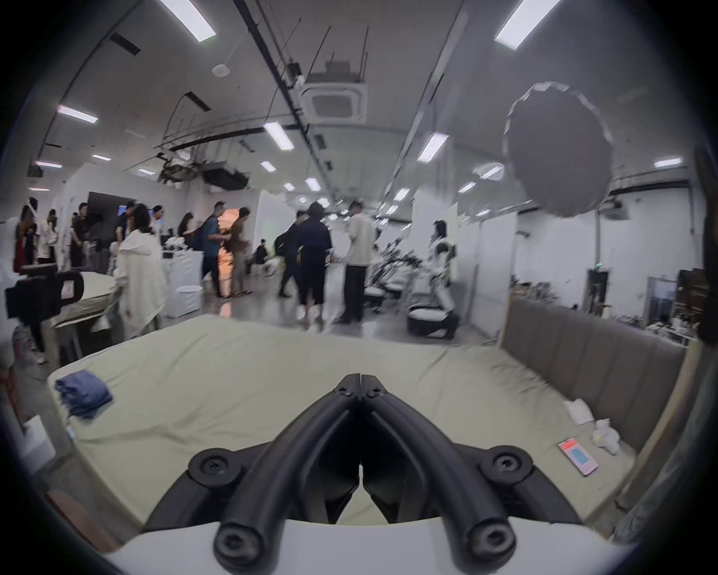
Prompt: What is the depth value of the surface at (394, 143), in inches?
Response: 247.6 in

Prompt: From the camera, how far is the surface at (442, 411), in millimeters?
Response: 576 mm

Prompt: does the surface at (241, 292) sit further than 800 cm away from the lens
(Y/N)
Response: N

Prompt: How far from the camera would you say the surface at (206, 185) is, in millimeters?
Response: 5921 mm

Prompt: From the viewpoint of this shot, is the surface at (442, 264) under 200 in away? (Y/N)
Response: Y

